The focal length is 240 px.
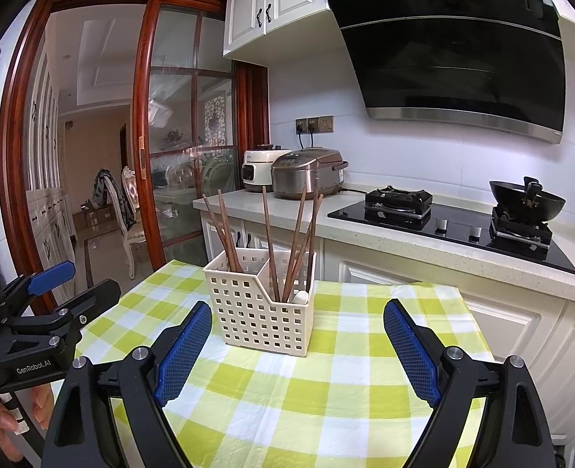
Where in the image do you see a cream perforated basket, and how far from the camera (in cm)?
(258, 311), 32.0 cm

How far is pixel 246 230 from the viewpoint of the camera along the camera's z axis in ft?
3.139

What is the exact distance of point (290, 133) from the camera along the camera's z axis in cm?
138.7

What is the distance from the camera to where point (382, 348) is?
339 millimetres

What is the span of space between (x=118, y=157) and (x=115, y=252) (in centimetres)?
265.0

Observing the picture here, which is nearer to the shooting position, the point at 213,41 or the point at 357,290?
the point at 357,290

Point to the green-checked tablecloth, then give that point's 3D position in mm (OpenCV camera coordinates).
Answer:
[336,396], at (63, 217, 263)

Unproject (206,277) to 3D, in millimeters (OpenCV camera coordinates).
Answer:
(-114, 60, 321)

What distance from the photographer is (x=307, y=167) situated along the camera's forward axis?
94.1cm

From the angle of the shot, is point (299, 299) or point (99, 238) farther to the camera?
point (99, 238)

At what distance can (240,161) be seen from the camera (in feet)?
4.985

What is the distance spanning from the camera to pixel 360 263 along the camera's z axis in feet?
2.116

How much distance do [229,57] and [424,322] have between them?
5.036ft

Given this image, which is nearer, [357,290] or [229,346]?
[229,346]

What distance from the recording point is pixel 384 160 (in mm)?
1057

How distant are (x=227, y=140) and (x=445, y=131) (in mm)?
1270

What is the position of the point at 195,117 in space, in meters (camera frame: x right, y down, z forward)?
(-0.548, -0.685, 1.233)

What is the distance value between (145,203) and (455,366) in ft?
4.285

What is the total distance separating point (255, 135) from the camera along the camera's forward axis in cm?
150.4
